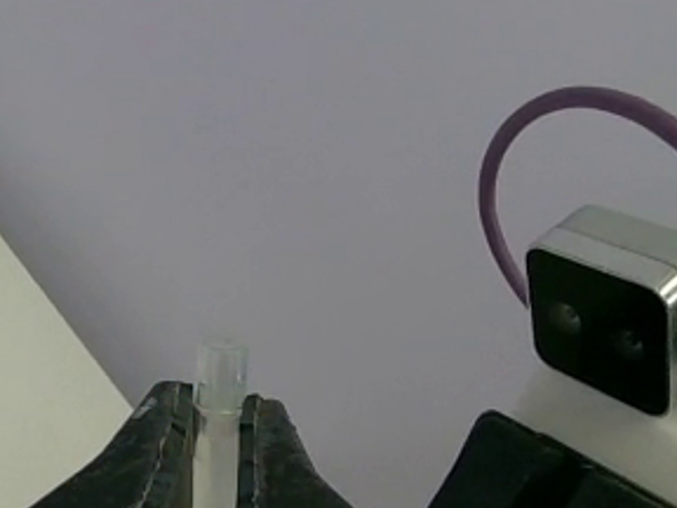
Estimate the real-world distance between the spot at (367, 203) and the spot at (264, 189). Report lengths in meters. ~0.082 m
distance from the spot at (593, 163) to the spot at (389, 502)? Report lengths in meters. Roughly 0.305 m.
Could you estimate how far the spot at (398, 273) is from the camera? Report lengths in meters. Maybe 0.715 m.
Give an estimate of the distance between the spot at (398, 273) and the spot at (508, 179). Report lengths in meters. It's about 0.107 m.
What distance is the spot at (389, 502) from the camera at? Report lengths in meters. Approximately 0.742 m.
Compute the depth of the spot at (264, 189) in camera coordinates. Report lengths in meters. The camera is 0.726 m from the spot at (264, 189).
